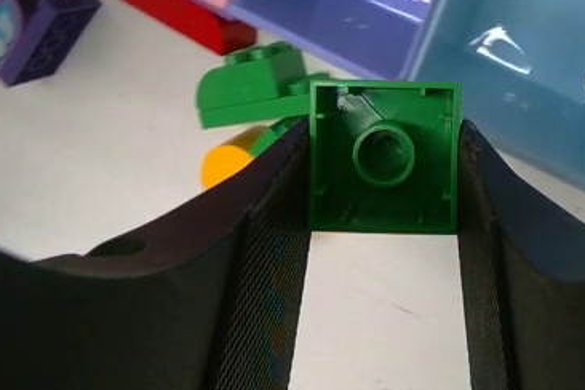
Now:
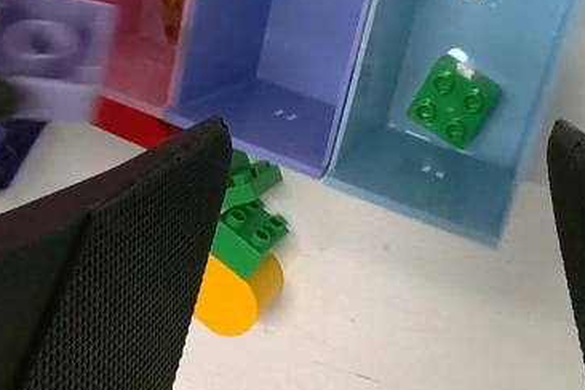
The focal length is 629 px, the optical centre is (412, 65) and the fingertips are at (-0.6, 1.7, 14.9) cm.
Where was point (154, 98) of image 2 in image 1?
out of view
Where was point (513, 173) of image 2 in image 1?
out of view
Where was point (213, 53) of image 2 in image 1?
out of view
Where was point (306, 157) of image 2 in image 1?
[376, 67]
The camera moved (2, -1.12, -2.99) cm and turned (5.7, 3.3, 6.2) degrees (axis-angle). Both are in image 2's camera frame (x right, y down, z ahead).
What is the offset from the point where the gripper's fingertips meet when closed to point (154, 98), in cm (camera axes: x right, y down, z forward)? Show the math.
In image 1: out of view, so can't triangulate
Depth ≈ 27.3 cm
Right of the camera = (x - centre x) × depth / focal length = (154 - 412) × 27.3 / 629 = -11.2 cm
Down from the camera = (y - centre y) × depth / focal length = (98 - 65) × 27.3 / 629 = 1.4 cm
From the fingertips = (right, down, depth) - fingertips = (-11.2, 1.4, 27.3) - (-0.6, 1.7, 14.9) = (-10.6, -0.3, 12.4) cm
Would closing now pinch that exact spot? no
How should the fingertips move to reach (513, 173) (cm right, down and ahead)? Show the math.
In image 1: out of view, so can't triangulate
Depth ≈ 25.1 cm
Right of the camera = (x - centre x) × depth / focal length = (513 - 412) × 25.1 / 629 = 4.0 cm
Down from the camera = (y - centre y) × depth / focal length = (173 - 65) × 25.1 / 629 = 4.3 cm
From the fingertips = (right, down, depth) - fingertips = (4.0, 4.3, 25.1) - (-0.6, 1.7, 14.9) = (4.6, 2.6, 10.2) cm
Would closing now pinch that exact spot? no
